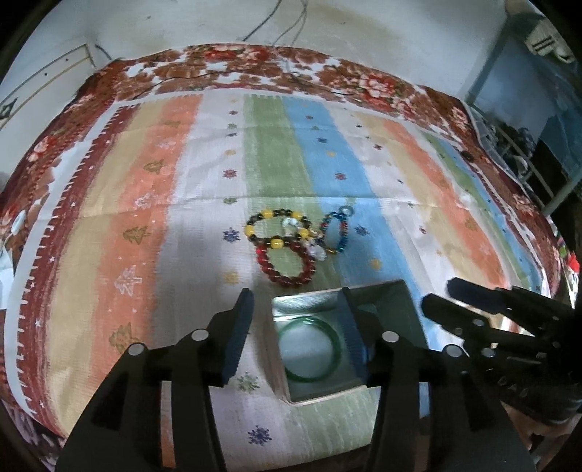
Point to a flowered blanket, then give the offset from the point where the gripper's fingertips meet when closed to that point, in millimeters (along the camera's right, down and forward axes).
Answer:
[378, 86], offset (353, -681, 604)

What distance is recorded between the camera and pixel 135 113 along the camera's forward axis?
1.292ft

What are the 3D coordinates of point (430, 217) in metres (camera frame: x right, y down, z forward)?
(0.275, -0.045, 0.391)

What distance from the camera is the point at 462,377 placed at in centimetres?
4.8

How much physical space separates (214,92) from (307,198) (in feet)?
1.484

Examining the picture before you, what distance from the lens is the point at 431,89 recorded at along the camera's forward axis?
0.821 metres

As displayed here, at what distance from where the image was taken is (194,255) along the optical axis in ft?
0.810

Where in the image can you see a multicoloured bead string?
(336, 232)

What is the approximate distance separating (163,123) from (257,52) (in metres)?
0.619

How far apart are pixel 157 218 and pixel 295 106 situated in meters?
0.456

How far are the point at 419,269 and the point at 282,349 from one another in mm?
237

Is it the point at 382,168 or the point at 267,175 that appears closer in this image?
the point at 267,175

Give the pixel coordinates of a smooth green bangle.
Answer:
(309, 350)

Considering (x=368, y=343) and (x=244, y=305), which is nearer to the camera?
(x=368, y=343)

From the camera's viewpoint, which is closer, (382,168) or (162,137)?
(162,137)

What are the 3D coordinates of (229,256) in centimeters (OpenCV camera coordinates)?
(-7.8, 2.0, 25.8)

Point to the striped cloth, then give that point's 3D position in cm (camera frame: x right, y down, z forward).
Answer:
(204,174), at (-14.3, -10.3, 32.1)

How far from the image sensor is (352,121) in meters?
0.546

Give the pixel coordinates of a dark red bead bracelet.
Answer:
[286,263]

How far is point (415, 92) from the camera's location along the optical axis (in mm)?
776

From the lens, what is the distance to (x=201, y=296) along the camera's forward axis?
22.2 centimetres

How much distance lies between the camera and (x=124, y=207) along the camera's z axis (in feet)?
0.843

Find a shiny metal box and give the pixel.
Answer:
(316, 393)
